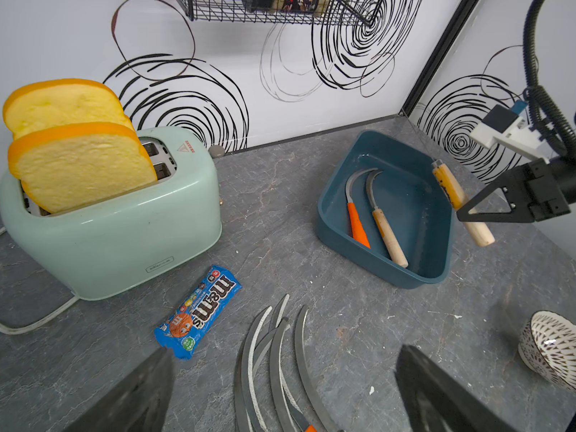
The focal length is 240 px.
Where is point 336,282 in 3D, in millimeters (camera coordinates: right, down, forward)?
(88, 113, 438)

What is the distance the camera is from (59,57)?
35.1 centimetres

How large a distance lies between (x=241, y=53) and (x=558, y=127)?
487 millimetres

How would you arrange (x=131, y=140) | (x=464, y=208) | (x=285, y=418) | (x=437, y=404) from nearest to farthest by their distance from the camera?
(x=437, y=404), (x=131, y=140), (x=285, y=418), (x=464, y=208)

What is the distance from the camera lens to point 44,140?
0.192 meters

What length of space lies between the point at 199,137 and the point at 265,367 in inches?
18.03

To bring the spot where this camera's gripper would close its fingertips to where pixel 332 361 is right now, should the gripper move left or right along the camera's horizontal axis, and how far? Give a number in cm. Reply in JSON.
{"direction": "right", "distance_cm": 6.8}

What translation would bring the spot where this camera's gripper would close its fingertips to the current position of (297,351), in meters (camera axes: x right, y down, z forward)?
(0.015, 0.136, 0.262)

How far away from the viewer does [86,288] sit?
307mm

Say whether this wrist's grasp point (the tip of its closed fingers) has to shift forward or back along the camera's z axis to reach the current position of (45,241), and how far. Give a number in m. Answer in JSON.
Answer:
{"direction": "forward", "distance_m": 0.140}

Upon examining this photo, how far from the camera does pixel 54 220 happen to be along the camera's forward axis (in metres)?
0.236

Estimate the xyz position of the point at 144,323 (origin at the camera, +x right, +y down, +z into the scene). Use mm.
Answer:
(-206, 145, 343)

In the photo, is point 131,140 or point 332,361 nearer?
point 131,140

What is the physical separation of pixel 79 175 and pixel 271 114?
0.462 metres

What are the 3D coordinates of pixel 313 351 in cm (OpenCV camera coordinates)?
(3.8, 19.2, 36.5)

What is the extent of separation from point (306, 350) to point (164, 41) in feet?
1.714

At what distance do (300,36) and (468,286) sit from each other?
0.593 metres

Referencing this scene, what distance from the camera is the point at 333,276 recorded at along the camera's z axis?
444mm

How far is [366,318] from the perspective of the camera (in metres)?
0.410

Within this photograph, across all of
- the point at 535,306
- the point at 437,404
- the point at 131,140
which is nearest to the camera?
the point at 437,404

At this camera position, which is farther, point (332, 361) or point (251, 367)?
point (332, 361)

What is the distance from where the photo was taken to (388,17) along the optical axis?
0.588m

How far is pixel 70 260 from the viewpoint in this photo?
0.262 meters

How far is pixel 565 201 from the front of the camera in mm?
272

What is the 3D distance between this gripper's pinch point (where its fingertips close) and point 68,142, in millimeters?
238

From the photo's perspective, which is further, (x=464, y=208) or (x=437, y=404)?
(x=464, y=208)

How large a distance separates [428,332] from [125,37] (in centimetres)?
67.0
